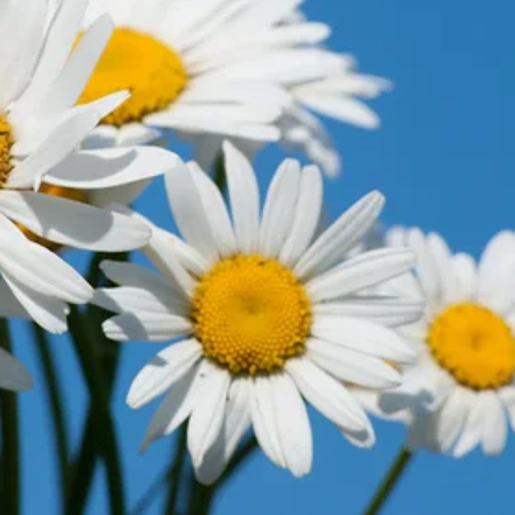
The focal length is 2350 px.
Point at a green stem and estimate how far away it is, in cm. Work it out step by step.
Location: (54, 404)
Edges: (39, 326), (67, 489)
Size in the image = √((67 − 39)² + (489 − 326)²) = 165 px
True size ≈ 2.8 cm
Depth = focal length × true size / size in the image = 2350 × 2.8 / 165 = 39.9 cm
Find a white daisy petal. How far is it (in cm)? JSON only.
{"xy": [73, 221], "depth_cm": 31.0}
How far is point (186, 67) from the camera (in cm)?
39.8
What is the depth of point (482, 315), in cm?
42.0
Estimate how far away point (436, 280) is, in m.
0.416
